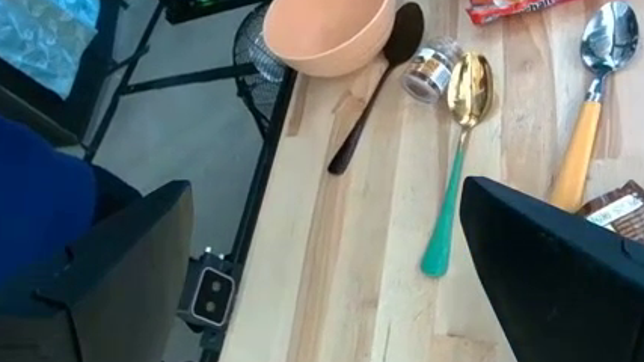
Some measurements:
> Teleop here, how wide is the spice jar so I can set the jaws? Give it in cm. Reply in plain English.
I'd say 3.7 centimeters.
> How far into the scene is the black spoon, counting from the camera? Give it in cm. Reply in plain English.
That's 51.8 centimeters.
> closer to camera: the brown food packet or the yellow-handled utensil at <611, 35>? Reply in plain English.
The brown food packet is closer to the camera.
> How long is the spice jar at its longest point? Give it in cm. Reply in plain English.
That's around 6.4 centimeters.
> So how far away from us is the spice jar in this picture? Give it in cm. Reply in plain English.
Roughly 44.6 centimeters.
